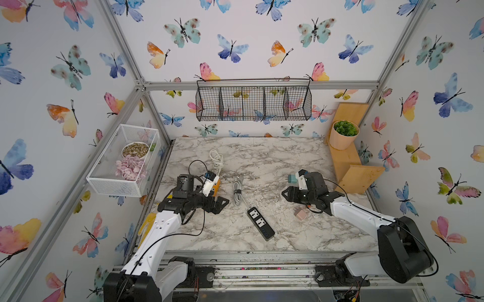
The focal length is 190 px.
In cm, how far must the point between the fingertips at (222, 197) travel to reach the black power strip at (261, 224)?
22.3
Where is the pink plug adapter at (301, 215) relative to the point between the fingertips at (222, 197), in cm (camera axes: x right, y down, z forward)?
36.1, 10.4, 8.9
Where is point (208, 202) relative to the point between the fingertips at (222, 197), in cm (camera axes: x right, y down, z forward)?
-3.7, -0.1, -9.9
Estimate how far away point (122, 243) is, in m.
0.83
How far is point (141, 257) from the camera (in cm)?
43.0
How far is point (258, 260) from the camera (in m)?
0.82
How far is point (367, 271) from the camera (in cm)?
56.1
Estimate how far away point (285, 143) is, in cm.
122.7
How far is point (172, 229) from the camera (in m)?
0.52
